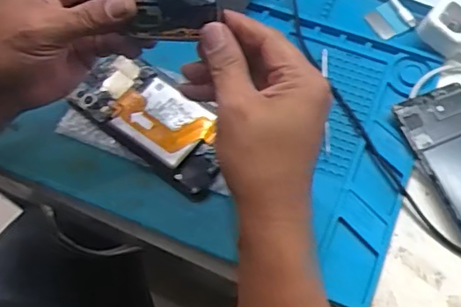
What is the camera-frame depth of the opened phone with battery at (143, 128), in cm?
49.1
